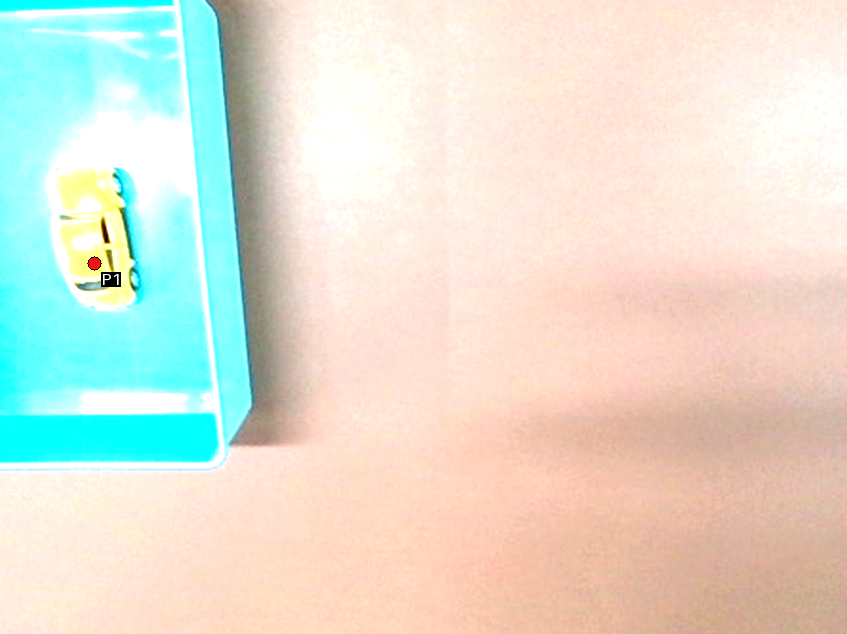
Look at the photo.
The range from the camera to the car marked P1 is 53.6 centimeters.
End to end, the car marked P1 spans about 10.2 centimeters.
